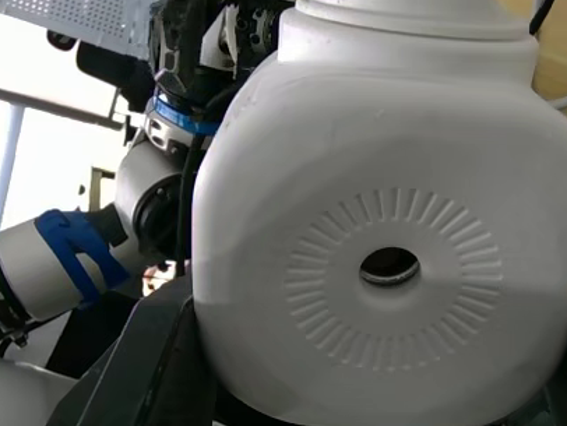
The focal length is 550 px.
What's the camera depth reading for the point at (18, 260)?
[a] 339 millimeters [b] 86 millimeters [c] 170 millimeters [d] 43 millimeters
a

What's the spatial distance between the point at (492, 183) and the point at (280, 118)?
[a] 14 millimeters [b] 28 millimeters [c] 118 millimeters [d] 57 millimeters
b

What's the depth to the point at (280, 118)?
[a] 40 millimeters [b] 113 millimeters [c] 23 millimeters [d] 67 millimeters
d

